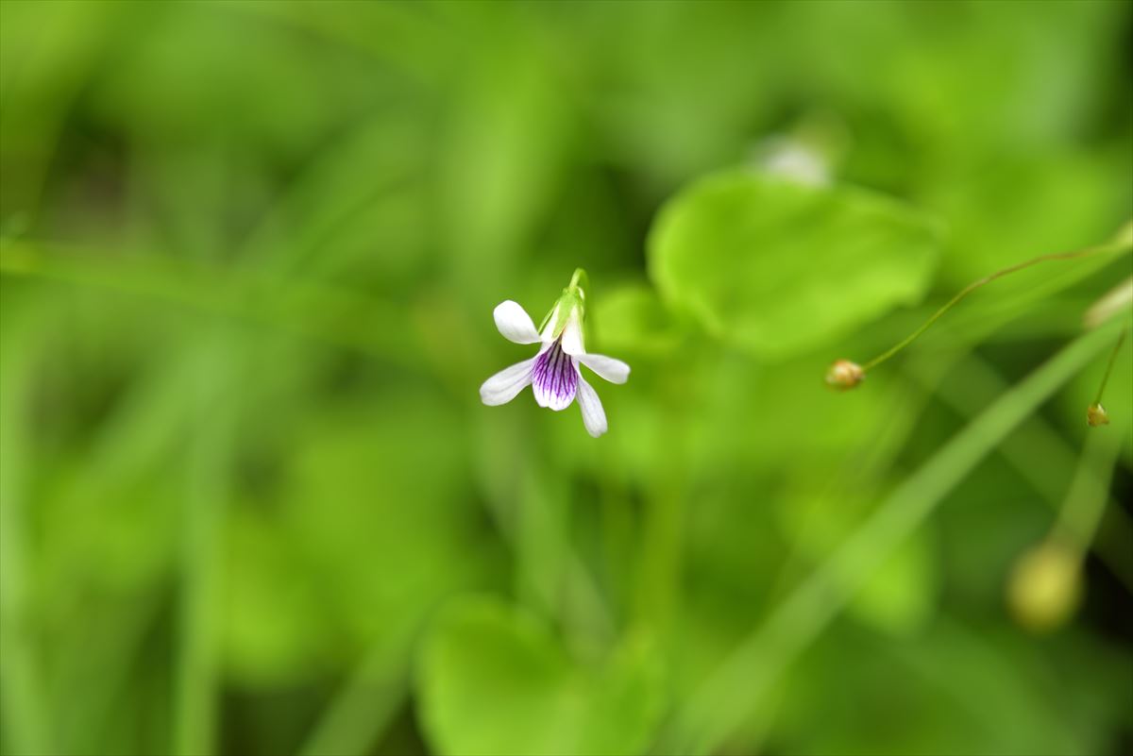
Q1. Next: the white violet flower at (553,359) or the dried seed pod at (1044,586), which is closer to the camera?
A1. the white violet flower

Q2. Please, the length of the green leaf at (787,260)? (in metres)
A2. approx. 0.022 m

